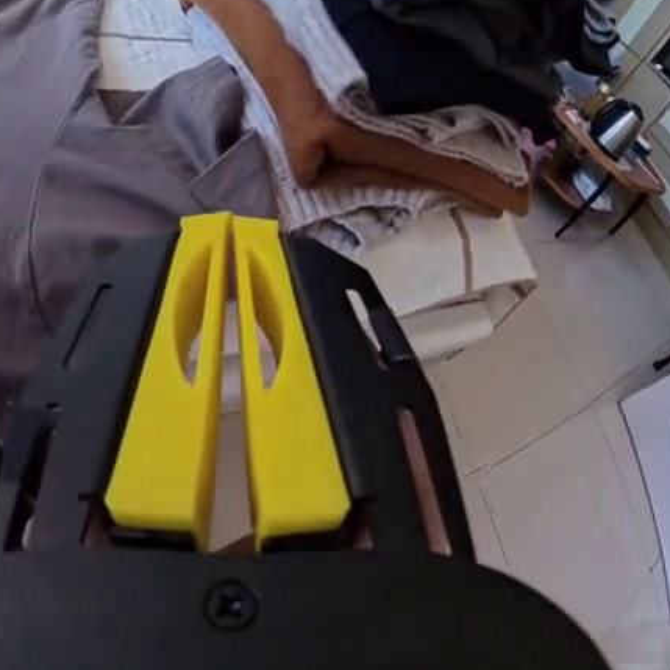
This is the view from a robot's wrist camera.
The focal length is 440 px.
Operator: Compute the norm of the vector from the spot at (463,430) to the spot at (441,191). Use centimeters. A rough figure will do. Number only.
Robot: 96
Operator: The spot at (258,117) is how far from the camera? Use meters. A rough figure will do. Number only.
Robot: 0.32
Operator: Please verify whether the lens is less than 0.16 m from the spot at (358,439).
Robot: Yes.
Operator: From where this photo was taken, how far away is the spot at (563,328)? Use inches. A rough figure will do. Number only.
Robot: 66
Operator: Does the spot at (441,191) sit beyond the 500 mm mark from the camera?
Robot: No.
